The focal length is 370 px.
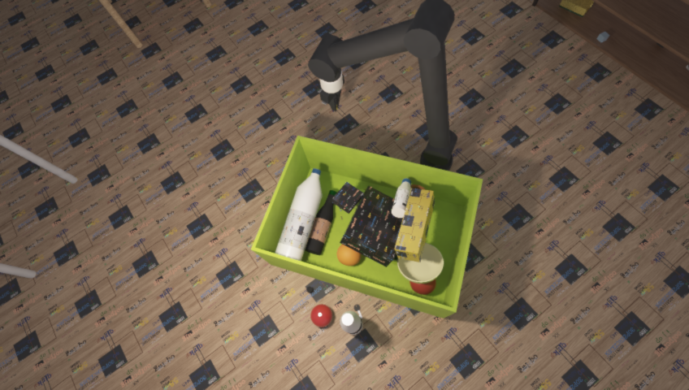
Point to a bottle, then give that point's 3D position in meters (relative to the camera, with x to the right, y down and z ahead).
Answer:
(301,218), at (-0.139, 0.074, 1.195)

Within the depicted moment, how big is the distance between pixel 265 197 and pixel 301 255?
320mm

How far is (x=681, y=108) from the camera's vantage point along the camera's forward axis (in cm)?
139.4

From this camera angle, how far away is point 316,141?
4.012ft

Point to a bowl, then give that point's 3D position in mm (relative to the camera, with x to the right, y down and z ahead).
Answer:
(423, 268), at (249, 231, 1176)

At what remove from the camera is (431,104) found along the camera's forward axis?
1.054m

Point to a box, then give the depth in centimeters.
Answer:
(415,225), 107.3 centimeters

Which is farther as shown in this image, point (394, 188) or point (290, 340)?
point (394, 188)

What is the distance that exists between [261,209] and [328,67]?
589 millimetres

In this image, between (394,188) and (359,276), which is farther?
(394,188)

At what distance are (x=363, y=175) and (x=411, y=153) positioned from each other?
0.221 m

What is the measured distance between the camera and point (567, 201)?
4.259 feet

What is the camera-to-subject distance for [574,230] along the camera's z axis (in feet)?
4.131

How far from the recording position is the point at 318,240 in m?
1.261

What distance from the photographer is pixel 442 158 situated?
125.9 centimetres

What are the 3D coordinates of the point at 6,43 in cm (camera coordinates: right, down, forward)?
(-166.3, -74.7, 184.6)

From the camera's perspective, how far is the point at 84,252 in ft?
4.547

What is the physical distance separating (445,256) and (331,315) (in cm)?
42.8

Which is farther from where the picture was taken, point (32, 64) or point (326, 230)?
point (32, 64)

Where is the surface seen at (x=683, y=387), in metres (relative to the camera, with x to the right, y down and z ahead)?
(0.964, 0.549, 1.065)
